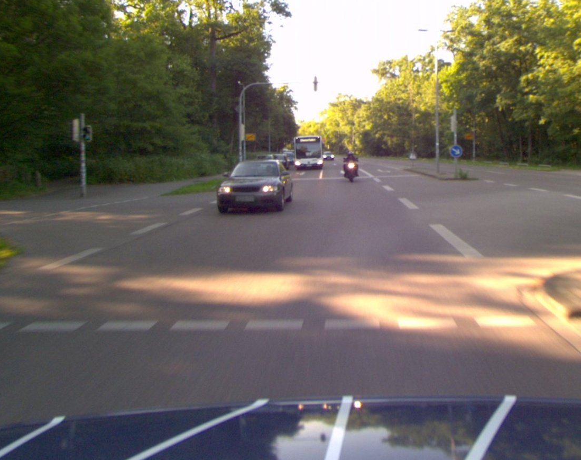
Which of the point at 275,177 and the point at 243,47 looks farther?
the point at 243,47

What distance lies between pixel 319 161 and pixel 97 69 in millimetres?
24280

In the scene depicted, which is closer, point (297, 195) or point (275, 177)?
point (275, 177)

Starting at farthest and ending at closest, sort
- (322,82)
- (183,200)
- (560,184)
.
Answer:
(322,82) > (560,184) > (183,200)

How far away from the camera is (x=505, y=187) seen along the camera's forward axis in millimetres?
19666

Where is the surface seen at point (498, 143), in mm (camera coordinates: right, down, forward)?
(21917, -8983, 47701)

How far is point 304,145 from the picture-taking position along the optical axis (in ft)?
144

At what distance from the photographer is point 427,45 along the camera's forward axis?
55.5 meters

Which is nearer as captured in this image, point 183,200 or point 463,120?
point 183,200

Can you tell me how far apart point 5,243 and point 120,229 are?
2183 millimetres

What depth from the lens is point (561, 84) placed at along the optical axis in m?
34.1

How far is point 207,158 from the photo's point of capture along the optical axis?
33.6 meters

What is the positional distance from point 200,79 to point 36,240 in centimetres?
3724

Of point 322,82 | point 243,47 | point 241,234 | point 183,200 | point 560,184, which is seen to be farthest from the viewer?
point 243,47

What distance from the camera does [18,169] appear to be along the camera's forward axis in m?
23.0

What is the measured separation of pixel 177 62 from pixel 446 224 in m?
35.6

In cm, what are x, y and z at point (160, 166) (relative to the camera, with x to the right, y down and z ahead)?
(-712, -366, 2772)

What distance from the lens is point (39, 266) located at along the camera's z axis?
8250 millimetres

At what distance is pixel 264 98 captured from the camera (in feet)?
164

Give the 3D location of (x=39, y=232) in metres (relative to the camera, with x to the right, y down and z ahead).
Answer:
(-5.59, -0.04, 11.78)

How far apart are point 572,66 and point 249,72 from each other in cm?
2700

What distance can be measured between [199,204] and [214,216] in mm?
3581

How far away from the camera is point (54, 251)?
372 inches
